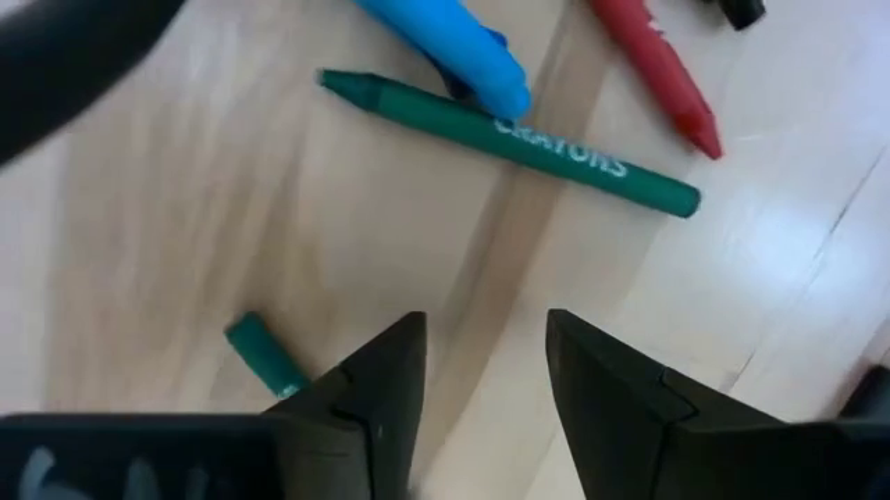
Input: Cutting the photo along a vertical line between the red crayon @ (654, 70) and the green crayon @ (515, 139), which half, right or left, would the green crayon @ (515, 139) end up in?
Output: left
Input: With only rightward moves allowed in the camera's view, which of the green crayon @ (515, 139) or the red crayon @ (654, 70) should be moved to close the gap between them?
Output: the green crayon
